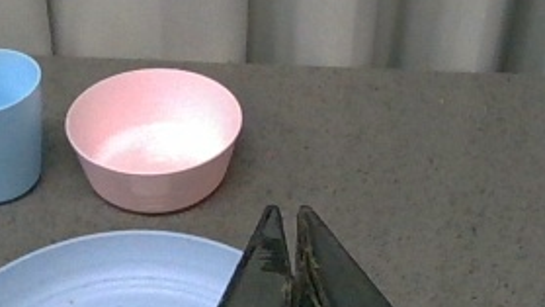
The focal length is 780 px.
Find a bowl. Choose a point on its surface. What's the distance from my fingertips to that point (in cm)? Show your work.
Where the fingertips would meet: at (265, 225), depth ≈ 10.0 cm
Bowl: at (153, 133), depth ≈ 59.1 cm
Forward = object depth − fingertip depth = 59.1 − 10.0 = 49.1 cm
Right of the fingertips ≈ -4.6 cm
Down from the fingertips ≈ 4.1 cm
Total distance = √(forward² + right² + down²) = √(49.1² + (-4.6)² + 4.1²) = 49.5 cm
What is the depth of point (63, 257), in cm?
44.9
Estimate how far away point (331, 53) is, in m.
0.687
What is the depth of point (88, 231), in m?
0.507
